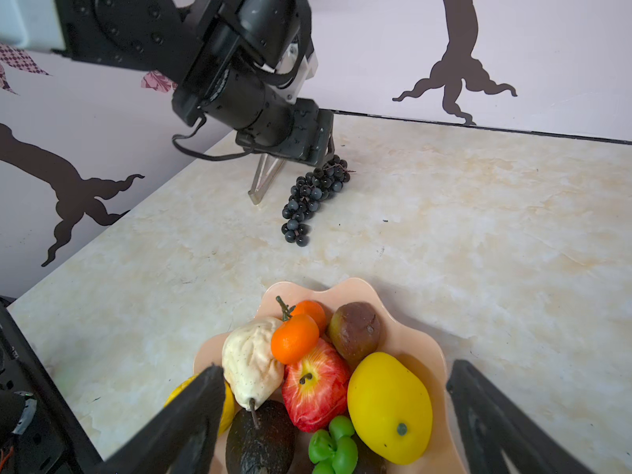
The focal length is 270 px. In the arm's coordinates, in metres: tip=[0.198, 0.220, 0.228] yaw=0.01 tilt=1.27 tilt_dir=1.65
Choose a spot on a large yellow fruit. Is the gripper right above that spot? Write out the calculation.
Large yellow fruit: at (389, 406)
Spot straight below the gripper: (372, 443)
Error right in the image ≈ 0.015 m
Error up in the image ≈ 0.018 m
Image right, in the arm's axes = (cos(yaw), sin(yaw)) = (cos(0.01), sin(0.01)) = (1.000, 0.010)
Image up, in the arm's axes = (-sin(yaw), cos(yaw)) = (-0.010, 1.000)
Move = error right × image right + error up × image up = 0.015 × (1.000, 0.010) + 0.018 × (-0.010, 1.000) = (0.015, 0.018) m
New position = tip + move = (0.198, 0.220) + (0.015, 0.018) = (0.213, 0.238) m
Length of the move = √(0.015² + 0.018²) = 0.023 m
Lined up (within 0.02 m)? 0.023 ≥ 0.02, so no
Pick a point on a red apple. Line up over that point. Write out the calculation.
Red apple: at (316, 387)
Spot straight below the gripper: (372, 443)
Error right in the image ≈ -0.045 m
Error up in the image ≈ 0.039 m
Image right, in the arm's axes = (cos(yaw), sin(yaw)) = (cos(0.01), sin(0.01)) = (1.000, 0.010)
Image up, in the arm's axes = (-sin(yaw), cos(yaw)) = (-0.010, 1.000)
Move = error right × image right + error up × image up = -0.045 × (1.000, 0.010) + 0.039 × (-0.010, 1.000) = (-0.045, 0.039) m
New position = tip + move = (0.198, 0.220) + (-0.045, 0.039) = (0.153, 0.259) m
Length of the move = √((-0.045)² + 0.039²) = 0.060 m
Lined up before moving (within 0.02 m)? 0.060 ≥ 0.02, so no
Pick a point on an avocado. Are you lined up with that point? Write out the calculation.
Avocado: at (261, 441)
Spot straight below the gripper: (372, 443)
Error right in the image ≈ -0.084 m
Error up in the image ≈ 0.006 m
Image right, in the arm's axes = (cos(yaw), sin(yaw)) = (cos(0.01), sin(0.01)) = (1.000, 0.010)
Image up, in the arm's axes = (-sin(yaw), cos(yaw)) = (-0.010, 1.000)
Move = error right × image right + error up × image up = -0.084 × (1.000, 0.010) + 0.006 × (-0.010, 1.000) = (-0.084, 0.005) m
New position = tip + move = (0.198, 0.220) + (-0.084, 0.005) = (0.114, 0.225) m
Length of the move = √((-0.084)² + 0.005²) = 0.084 m
Lined up (within 0.02 m)? 0.084 ≥ 0.02, so no
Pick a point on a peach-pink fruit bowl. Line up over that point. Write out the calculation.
Peach-pink fruit bowl: at (349, 283)
Spot straight below the gripper: (372, 443)
Error right in the image ≈ -0.013 m
Error up in the image ≈ 0.136 m
Image right, in the arm's axes = (cos(yaw), sin(yaw)) = (cos(0.01), sin(0.01)) = (1.000, 0.010)
Image up, in the arm's axes = (-sin(yaw), cos(yaw)) = (-0.010, 1.000)
Move = error right × image right + error up × image up = -0.013 × (1.000, 0.010) + 0.136 × (-0.010, 1.000) = (-0.014, 0.136) m
New position = tip + move = (0.198, 0.220) + (-0.014, 0.136) = (0.184, 0.356) m
Length of the move = √((-0.014)² + 0.136²) = 0.137 m
Lined up before moving (within 0.02 m)? 0.137 ≥ 0.02, so no
